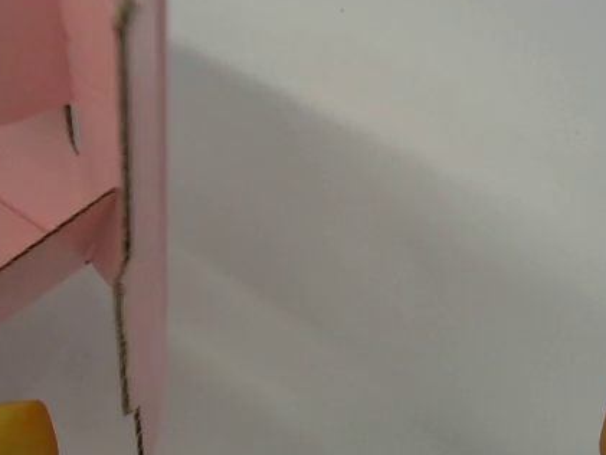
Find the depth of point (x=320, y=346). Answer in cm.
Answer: 25.3 cm
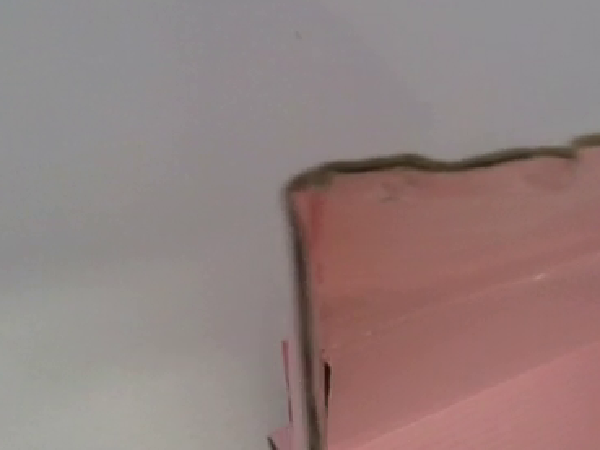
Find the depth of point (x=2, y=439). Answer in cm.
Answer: 21.9 cm
